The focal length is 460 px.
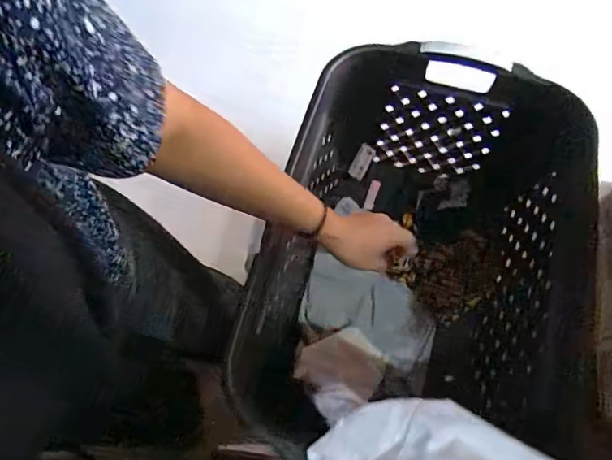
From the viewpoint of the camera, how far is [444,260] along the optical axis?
72.5cm

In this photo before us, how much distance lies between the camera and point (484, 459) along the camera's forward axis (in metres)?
0.39

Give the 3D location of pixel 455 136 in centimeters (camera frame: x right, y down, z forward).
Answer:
(24.8, -15.5, 75.6)

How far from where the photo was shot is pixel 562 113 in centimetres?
65.7

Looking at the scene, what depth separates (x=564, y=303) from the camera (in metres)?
0.61

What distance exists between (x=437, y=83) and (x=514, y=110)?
11.9cm

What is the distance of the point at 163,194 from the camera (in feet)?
3.54

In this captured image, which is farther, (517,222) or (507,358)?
(517,222)

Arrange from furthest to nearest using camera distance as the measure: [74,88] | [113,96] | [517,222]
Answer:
1. [517,222]
2. [113,96]
3. [74,88]

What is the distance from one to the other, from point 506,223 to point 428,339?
0.722 feet

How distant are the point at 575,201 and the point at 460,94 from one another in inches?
8.77

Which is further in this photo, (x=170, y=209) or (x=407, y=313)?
(x=170, y=209)

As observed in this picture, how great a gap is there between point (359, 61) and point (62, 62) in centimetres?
53.5

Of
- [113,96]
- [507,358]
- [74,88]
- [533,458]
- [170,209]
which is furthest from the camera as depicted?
[170,209]

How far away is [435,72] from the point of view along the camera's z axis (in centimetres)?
67.0

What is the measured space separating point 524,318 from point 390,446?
0.33 meters

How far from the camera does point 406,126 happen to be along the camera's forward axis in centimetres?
76.7

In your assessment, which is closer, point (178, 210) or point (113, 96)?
point (113, 96)

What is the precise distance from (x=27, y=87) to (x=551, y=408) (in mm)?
644

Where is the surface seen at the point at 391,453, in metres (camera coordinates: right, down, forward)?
(0.078, 0.204, 0.418)

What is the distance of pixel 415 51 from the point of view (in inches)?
25.96

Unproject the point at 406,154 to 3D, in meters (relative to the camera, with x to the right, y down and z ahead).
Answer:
(0.180, -0.135, 0.818)

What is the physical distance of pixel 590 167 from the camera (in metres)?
0.71
